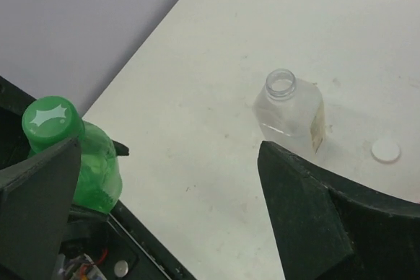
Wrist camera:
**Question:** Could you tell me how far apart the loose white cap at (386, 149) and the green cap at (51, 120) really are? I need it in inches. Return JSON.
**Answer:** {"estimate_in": 20.9}

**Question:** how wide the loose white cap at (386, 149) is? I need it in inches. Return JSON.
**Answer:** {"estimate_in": 1.6}

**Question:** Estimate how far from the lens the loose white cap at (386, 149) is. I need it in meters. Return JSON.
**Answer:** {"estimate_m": 0.500}

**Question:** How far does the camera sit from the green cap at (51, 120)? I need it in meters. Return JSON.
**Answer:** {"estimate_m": 0.168}

